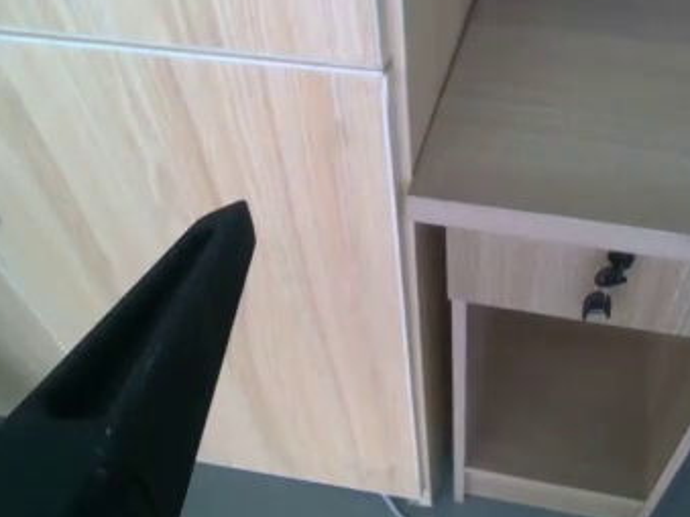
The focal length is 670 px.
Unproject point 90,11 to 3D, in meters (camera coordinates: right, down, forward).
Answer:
(-0.159, -0.157, 0.455)

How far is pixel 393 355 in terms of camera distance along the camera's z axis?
0.66 meters

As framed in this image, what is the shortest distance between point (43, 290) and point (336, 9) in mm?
492

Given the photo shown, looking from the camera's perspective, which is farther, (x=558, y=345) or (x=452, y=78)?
(x=558, y=345)

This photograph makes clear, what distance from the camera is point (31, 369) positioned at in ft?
3.03

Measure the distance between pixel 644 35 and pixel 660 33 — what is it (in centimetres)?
1.7

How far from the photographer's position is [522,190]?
1.588ft

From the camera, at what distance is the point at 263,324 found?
2.228 ft

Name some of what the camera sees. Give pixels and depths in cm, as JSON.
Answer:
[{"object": "cupboard", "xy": [102, 133], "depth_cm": 53.6}]

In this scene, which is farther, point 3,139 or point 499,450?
point 499,450

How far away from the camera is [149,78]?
481 millimetres

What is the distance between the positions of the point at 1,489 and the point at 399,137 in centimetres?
41.8

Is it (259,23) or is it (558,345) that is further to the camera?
(558,345)

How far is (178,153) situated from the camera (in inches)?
20.87

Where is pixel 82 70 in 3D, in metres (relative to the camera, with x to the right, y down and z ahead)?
(-0.178, -0.130, 0.494)

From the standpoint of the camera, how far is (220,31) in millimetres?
436

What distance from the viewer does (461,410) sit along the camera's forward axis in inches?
29.96

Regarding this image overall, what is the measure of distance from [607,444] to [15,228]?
75.7cm
